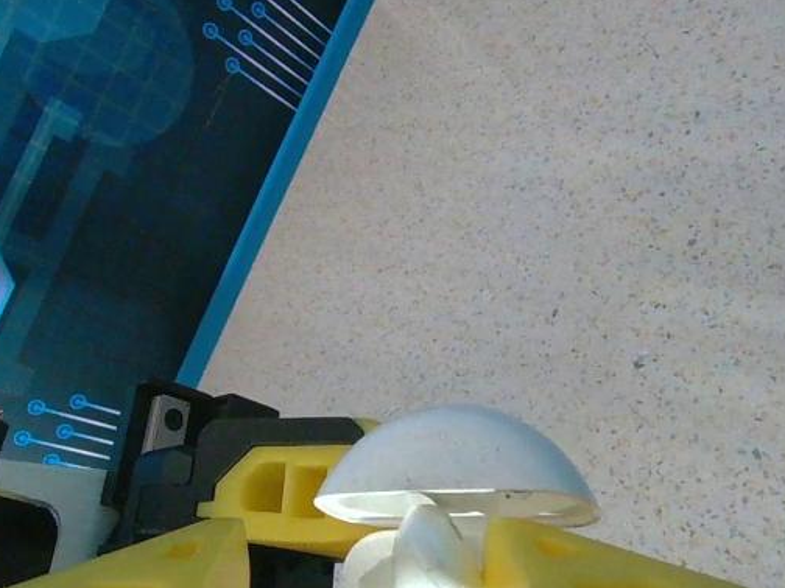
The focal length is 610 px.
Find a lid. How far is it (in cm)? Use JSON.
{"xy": [482, 462], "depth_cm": 8.9}
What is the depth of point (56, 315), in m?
0.66
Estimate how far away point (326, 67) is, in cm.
75.9
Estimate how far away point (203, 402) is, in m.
0.17
